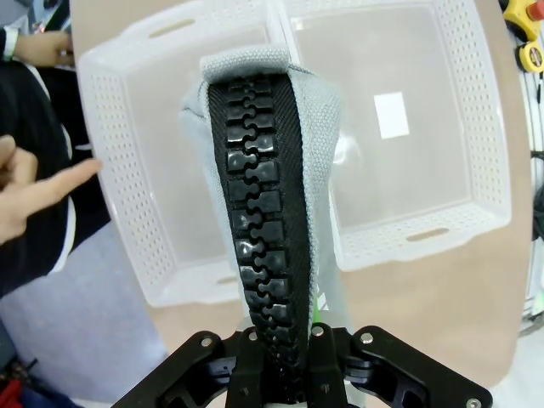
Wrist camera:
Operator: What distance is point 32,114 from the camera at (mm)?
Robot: Its depth is about 331 mm.
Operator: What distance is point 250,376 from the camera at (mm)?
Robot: Its depth is about 81 mm.
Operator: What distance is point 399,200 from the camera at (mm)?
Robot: Its depth is about 354 mm.
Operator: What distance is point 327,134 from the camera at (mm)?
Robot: Its depth is about 94 mm.
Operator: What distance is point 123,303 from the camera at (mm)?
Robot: Its depth is about 1460 mm.
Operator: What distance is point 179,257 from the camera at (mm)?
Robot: Its depth is about 379 mm.
